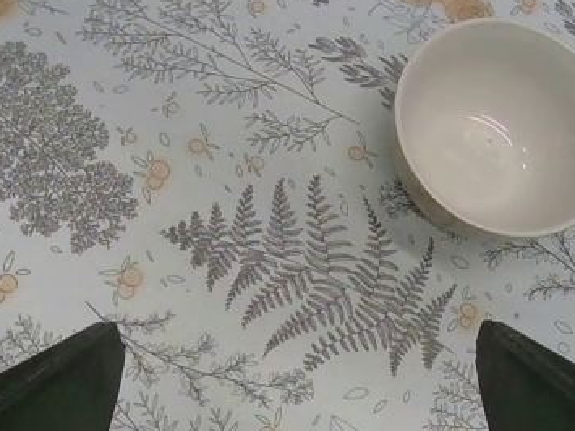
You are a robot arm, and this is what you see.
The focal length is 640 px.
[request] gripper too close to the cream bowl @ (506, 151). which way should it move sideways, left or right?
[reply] left
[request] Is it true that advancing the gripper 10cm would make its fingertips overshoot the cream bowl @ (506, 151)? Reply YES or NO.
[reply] NO
